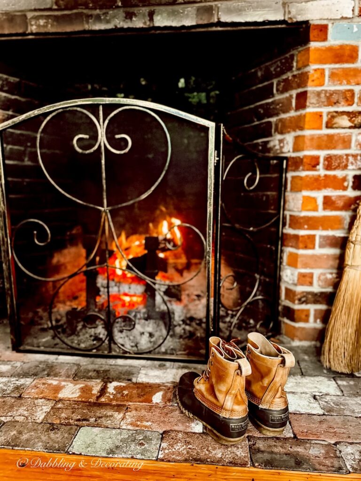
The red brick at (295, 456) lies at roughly 0.878m from the camera.
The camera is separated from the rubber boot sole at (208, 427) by 0.935m.
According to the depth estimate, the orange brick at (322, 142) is 1.217m from the camera.
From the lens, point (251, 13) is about 1.154m away.
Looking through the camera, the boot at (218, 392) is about 0.923m away.
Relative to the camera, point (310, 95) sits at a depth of 1.199m.
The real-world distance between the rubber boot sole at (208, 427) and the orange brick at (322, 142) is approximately 0.869m.
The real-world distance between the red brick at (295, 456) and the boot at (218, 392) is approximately 0.211m.
